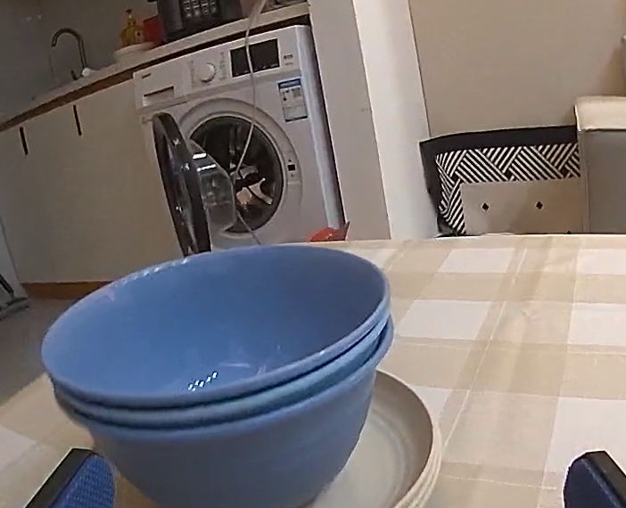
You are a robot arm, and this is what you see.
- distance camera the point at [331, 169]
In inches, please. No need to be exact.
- Somewhere near 59 inches.
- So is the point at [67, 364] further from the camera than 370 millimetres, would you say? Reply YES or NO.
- NO
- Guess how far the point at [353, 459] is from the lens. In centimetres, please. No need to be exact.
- 29 centimetres from the camera.
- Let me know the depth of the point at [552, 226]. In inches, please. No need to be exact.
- It's about 69 inches away.
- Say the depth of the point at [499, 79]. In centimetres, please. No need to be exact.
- Roughly 169 centimetres from the viewpoint.
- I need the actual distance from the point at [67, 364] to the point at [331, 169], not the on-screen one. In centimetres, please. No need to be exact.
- Somewhere around 130 centimetres.
